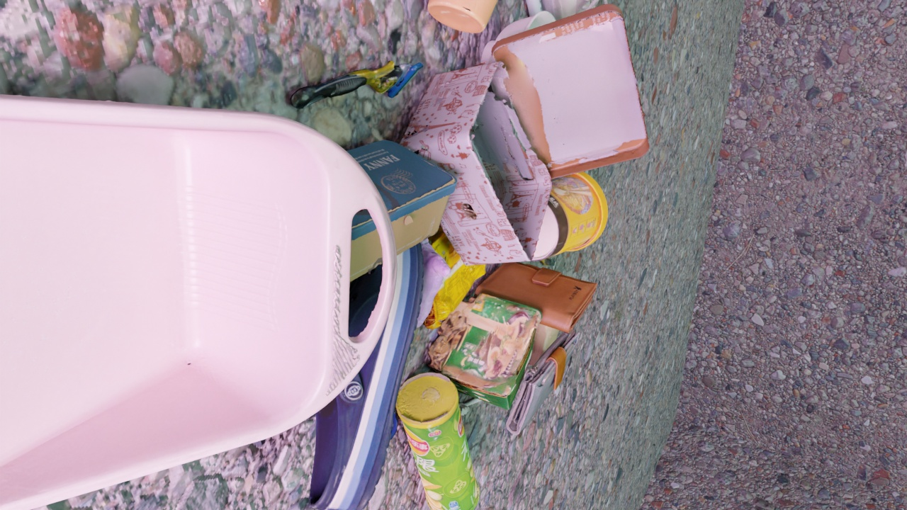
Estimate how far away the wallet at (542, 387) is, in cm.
86.0
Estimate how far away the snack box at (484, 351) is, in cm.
80.7
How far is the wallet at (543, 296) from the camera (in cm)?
84.2
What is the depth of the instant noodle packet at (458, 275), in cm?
73.1
